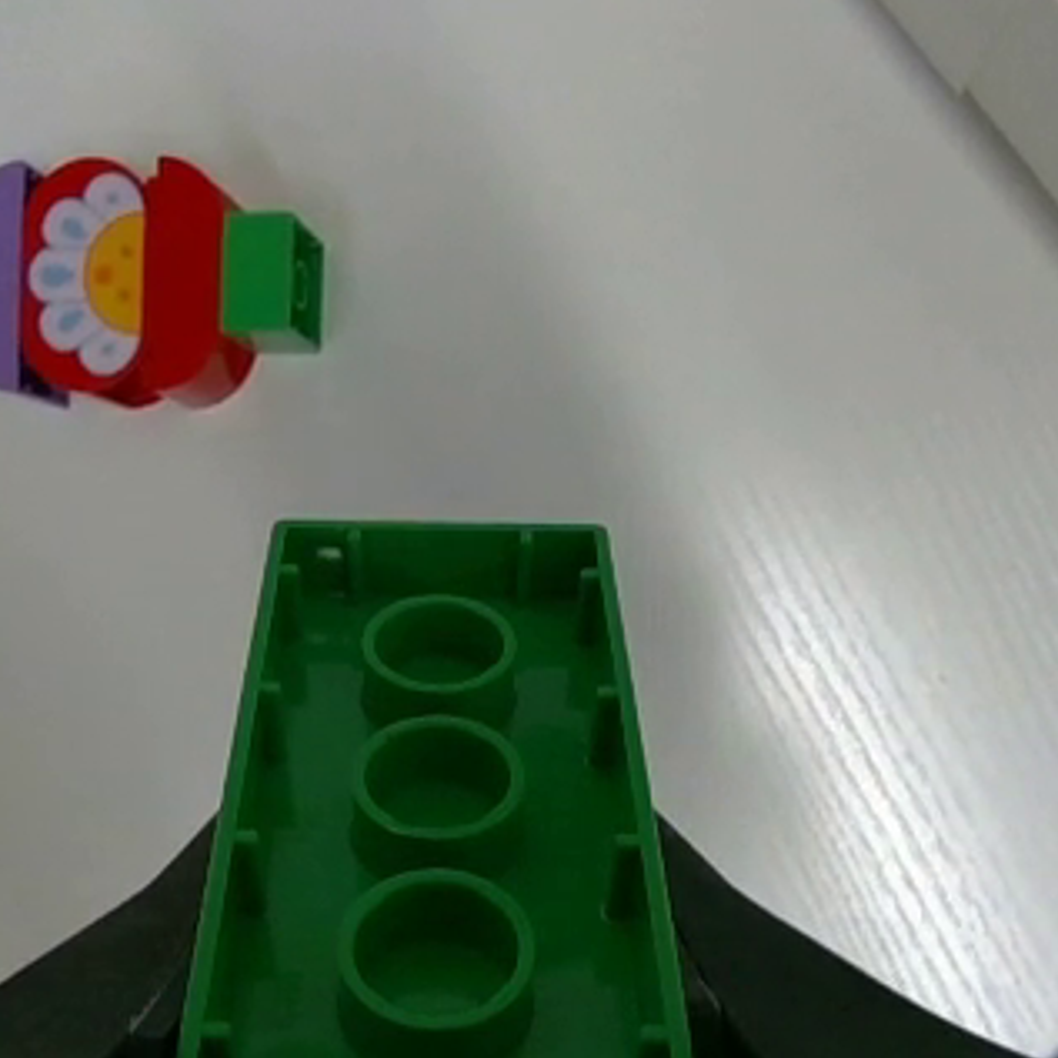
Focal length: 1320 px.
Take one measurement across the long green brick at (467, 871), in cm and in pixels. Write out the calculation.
Real size ≈ 3.3 cm
Edges: (211, 871), (659, 871)
Apparent size = 659 − 211 = 448 px
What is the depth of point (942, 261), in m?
0.343
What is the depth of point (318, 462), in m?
0.373
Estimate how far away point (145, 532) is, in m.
0.383
